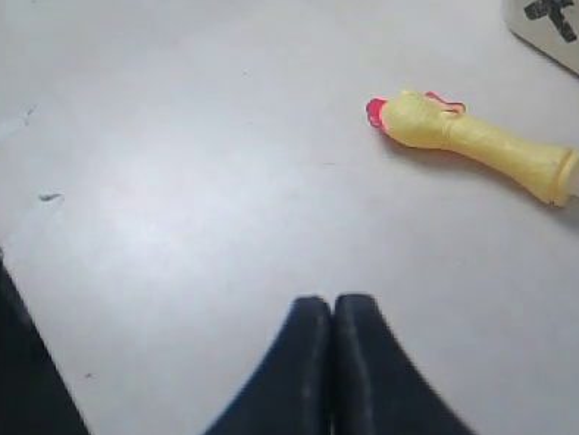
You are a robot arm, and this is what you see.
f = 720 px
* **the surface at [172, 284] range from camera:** 50.1 cm
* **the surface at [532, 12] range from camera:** 56.1 cm
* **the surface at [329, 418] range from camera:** 10.0 cm
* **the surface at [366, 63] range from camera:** 61.2 cm
